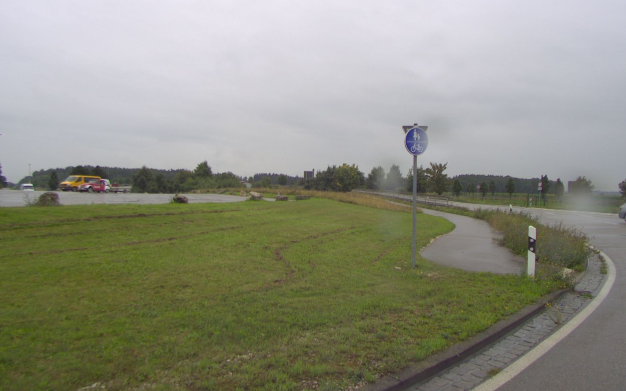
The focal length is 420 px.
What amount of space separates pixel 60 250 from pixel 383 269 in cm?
632

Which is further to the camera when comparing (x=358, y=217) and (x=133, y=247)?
(x=358, y=217)

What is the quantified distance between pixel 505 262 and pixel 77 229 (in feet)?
32.4

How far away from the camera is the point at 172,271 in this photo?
692cm

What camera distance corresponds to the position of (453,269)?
9.03 m

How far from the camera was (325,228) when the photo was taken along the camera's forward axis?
1449 centimetres

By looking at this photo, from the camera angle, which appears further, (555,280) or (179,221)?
(179,221)

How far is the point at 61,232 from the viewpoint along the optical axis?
29.4ft

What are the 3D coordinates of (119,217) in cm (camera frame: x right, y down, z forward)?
(-506, 54, 1101)

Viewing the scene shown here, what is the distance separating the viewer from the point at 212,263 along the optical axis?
778 cm

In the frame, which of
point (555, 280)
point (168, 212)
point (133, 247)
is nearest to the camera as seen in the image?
point (555, 280)

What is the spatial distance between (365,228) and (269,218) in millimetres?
3908

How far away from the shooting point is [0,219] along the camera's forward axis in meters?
9.17

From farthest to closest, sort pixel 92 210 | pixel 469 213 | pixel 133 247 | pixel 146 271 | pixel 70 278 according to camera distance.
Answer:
pixel 469 213 > pixel 92 210 > pixel 133 247 > pixel 146 271 > pixel 70 278

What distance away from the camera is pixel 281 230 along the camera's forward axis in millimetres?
12580

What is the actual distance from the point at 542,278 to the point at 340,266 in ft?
12.4

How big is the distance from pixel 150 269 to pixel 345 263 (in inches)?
167

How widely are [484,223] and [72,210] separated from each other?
64.8 ft

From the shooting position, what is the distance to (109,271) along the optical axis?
6.59 m

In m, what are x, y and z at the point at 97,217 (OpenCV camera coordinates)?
(-5.49, 0.53, 10.73)

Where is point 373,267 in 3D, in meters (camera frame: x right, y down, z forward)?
(1.32, 1.52, 9.24)

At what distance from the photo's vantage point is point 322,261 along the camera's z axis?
364 inches

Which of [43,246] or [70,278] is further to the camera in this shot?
[43,246]
